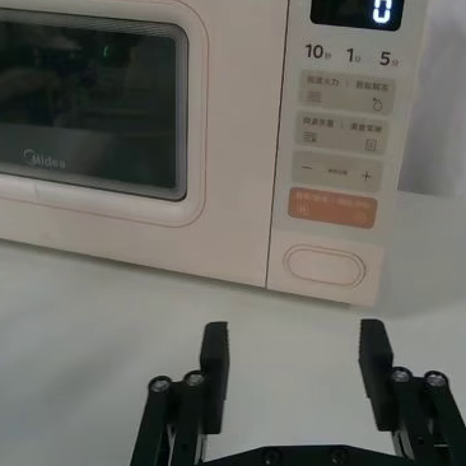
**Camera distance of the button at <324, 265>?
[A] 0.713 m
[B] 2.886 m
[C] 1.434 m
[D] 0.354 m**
D

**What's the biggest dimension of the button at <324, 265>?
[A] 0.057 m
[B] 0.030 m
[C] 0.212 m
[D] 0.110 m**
A

